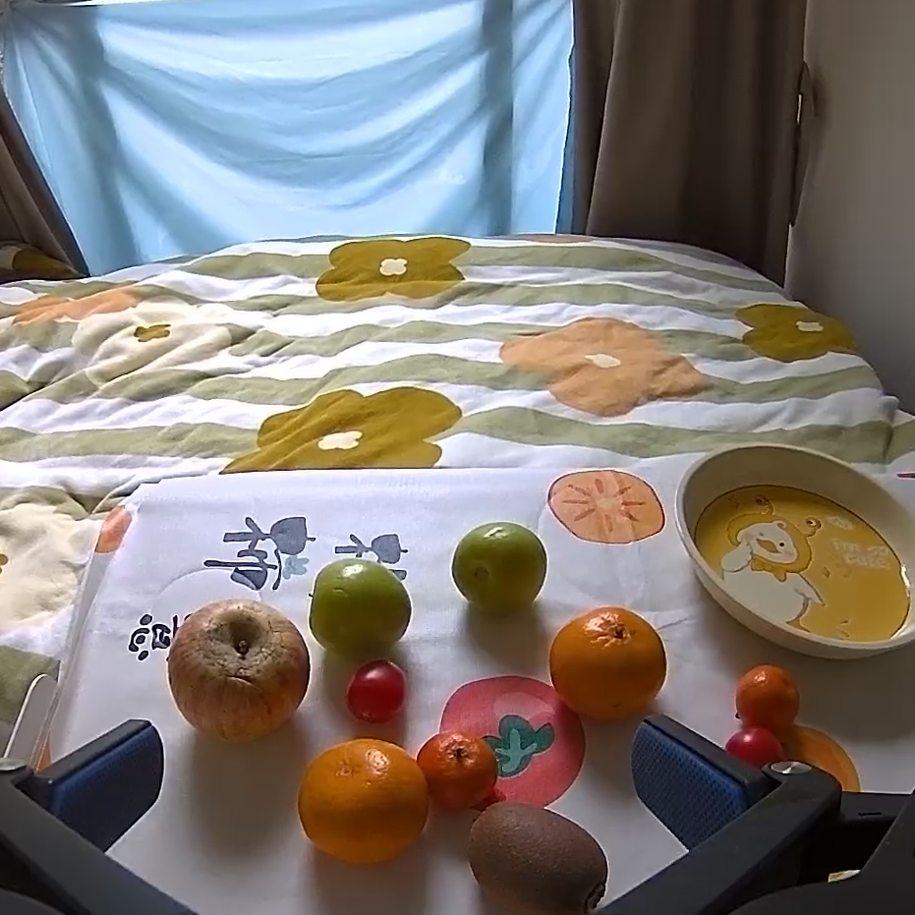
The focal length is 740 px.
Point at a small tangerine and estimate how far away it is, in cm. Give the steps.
Pixel: (457, 768)
Edge pixels: (453, 731), (462, 809)
Apparent span = √((462 − 453)² + (809 − 731)²) = 79 px
Actual span ≈ 3.7 cm
Distance = focal length × actual span ÷ apparent span = 740 × 3.7 ÷ 79 = 34.7 cm
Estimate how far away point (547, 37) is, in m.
1.307
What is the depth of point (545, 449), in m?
0.838
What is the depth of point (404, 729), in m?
0.371
